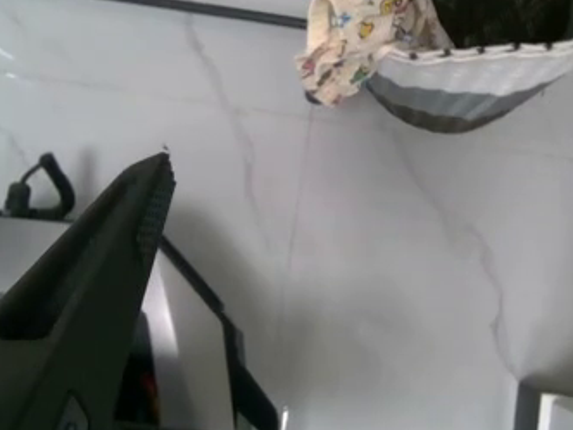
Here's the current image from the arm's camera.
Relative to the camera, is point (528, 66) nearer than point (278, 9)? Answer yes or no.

yes

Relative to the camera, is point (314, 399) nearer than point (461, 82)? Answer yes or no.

no

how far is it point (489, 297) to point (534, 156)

approximately 26.5 cm

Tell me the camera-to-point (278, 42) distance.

approximately 99.4 cm

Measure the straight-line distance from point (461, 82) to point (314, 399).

approximately 56.7 cm

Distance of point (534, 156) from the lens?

approximately 95.9 cm

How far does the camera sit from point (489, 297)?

approximately 93.7 cm

